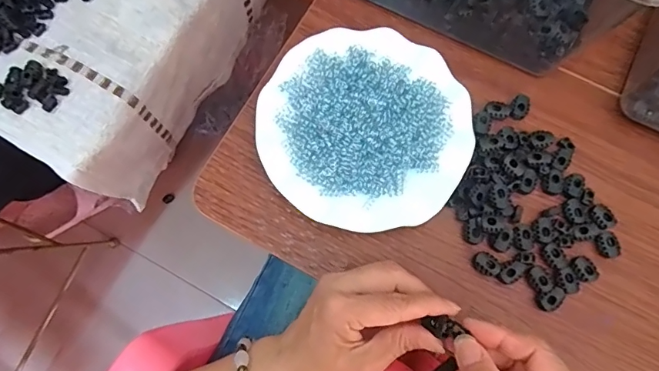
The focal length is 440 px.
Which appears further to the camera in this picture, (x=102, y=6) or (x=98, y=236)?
(x=98, y=236)

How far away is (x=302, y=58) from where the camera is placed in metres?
0.393

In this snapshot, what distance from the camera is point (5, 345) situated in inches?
33.06

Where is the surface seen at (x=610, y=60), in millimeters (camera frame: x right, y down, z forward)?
(269, -120, 416)

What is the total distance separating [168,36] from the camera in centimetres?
45.0

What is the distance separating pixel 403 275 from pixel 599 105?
0.886ft

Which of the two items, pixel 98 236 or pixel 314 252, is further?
pixel 98 236

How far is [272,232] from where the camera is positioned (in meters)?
0.387

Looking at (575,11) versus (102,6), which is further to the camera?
(102,6)

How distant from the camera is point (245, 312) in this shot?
0.478m

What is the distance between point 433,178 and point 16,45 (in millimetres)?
434

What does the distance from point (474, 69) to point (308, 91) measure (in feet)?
0.553

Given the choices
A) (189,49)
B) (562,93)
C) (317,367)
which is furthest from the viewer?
(189,49)

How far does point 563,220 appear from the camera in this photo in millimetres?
375

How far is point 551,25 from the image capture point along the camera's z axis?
1.187 ft

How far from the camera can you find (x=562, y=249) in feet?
1.212

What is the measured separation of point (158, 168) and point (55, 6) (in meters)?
0.206

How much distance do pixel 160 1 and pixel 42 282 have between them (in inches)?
26.51

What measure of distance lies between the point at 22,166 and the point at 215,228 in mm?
413

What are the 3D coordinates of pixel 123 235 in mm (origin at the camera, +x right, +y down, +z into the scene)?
(-417, 102, 883)

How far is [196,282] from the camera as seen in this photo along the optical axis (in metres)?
0.918

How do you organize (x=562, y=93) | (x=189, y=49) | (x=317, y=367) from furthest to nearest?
(x=189, y=49)
(x=562, y=93)
(x=317, y=367)

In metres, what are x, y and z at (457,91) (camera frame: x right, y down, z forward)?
(0.113, -0.083, 0.386)
